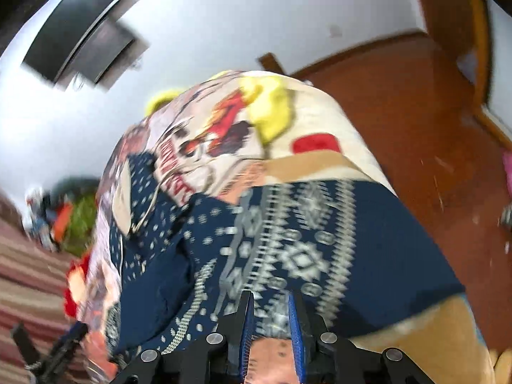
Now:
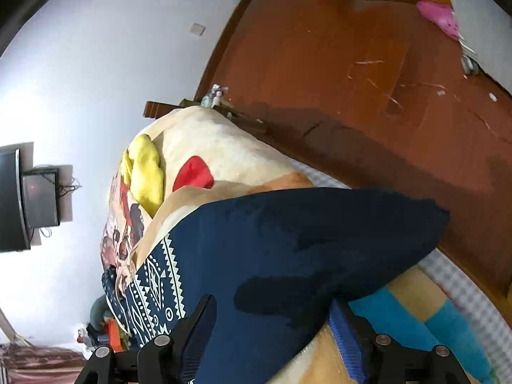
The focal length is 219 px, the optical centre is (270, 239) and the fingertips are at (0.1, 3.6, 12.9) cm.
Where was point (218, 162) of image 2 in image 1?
[357, 158]
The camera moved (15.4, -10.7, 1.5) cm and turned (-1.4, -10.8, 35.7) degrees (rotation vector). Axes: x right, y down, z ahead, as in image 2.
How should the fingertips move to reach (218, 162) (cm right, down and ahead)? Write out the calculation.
In image 1: (357, 158)
Lens distortion: large, but it has little effect on this depth
Corrected for the turn = (357, 158) rotated by (1.4, 10.8, -35.7) degrees = (334, 94)
Disparity in x = 334 - 218 = 116 px
Pixels from centre = 334 - 270 = 64 px
Depth = (focal length * move right - pixels from centre * move ahead) / disparity = (219 * 15.4 - 64 * 1.5) / 116 = (3372.6 - 96) / 116 = 3276.6 / 116 = 28.2 cm
Right of the camera ~ -7.2 cm
Down from the camera ~ -10.6 cm
From the fingertips = (right, down, depth) - fingertips = (-7.2, -10.6, 28.2) - (0.1, 3.6, 12.9) = (-7.3, -14.2, 15.3) cm
Between the fingers? no
